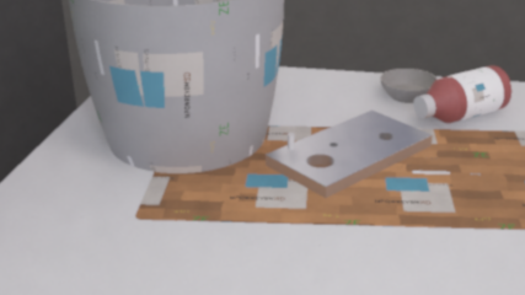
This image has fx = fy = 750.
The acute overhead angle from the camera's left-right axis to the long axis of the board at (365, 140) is 40 deg.
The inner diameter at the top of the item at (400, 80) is 8.0 centimetres.
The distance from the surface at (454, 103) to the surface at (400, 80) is 15.6 centimetres.
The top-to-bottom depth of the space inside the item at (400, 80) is 2.0 centimetres.
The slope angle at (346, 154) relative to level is 0 deg.
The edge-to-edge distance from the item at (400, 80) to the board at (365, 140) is 6.1 centimetres.
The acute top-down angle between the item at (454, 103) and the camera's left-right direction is 28 deg.
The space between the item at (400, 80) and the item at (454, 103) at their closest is 2.1 centimetres.
